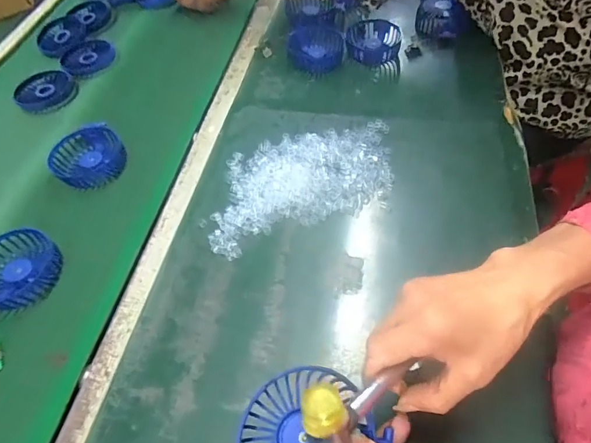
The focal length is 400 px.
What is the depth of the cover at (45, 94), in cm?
63.7
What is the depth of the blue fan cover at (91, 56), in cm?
67.3
